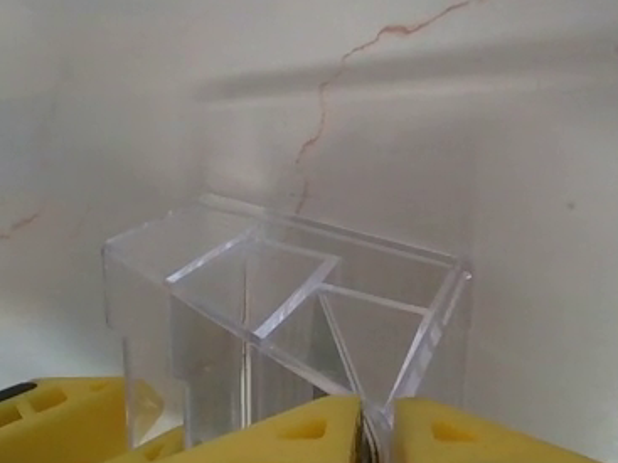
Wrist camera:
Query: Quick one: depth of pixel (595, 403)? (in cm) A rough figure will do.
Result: Around 14 cm.
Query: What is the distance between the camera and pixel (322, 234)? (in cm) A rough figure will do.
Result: Estimated at 18 cm.
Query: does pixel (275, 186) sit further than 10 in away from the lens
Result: No.
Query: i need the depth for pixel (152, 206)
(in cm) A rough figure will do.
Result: Roughly 23 cm from the viewpoint.
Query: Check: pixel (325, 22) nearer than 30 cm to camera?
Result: Yes.
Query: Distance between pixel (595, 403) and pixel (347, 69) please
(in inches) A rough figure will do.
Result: Straight line: 4 in.
